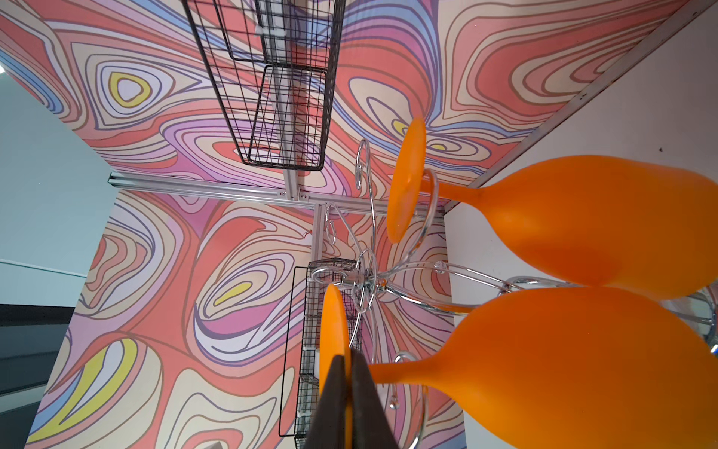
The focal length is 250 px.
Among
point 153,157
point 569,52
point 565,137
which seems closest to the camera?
point 569,52

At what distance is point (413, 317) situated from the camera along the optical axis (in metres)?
0.71

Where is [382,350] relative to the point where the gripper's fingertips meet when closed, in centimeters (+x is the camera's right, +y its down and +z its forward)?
(10.3, 26.4, 57.8)

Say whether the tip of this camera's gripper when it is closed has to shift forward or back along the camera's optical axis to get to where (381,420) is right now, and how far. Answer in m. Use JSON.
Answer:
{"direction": "back", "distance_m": 0.032}

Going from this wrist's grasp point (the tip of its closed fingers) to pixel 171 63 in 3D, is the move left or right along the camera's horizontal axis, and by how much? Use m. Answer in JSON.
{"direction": "left", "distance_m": 0.278}

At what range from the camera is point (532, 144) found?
1.559 feet

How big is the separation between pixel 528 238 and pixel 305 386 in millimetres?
601

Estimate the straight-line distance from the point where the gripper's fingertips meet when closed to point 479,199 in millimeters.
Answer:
130

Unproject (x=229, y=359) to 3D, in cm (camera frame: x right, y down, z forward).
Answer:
(-27.9, 30.8, 61.5)

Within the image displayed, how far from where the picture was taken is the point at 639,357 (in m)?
0.09

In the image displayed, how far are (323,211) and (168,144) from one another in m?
0.41

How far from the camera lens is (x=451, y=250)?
0.69 metres

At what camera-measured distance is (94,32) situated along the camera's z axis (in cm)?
36.8

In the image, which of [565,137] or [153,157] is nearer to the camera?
[565,137]

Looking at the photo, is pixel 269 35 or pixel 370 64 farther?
pixel 370 64

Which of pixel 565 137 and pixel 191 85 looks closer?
pixel 565 137

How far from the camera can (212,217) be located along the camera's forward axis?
71.8cm

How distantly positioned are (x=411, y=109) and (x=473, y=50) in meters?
0.12

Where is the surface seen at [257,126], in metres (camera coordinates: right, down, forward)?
(-0.183, -0.192, 0.528)

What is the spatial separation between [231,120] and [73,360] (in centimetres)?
62.6

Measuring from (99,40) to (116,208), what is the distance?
0.46 m

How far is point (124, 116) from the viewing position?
0.52 m

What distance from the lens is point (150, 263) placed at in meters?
0.66

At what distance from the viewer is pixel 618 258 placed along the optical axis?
13.0 centimetres

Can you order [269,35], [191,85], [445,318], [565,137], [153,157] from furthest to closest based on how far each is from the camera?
[445,318]
[153,157]
[191,85]
[565,137]
[269,35]

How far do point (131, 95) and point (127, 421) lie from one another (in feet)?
2.10

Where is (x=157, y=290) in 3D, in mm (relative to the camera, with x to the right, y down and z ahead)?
(-475, 157, 640)
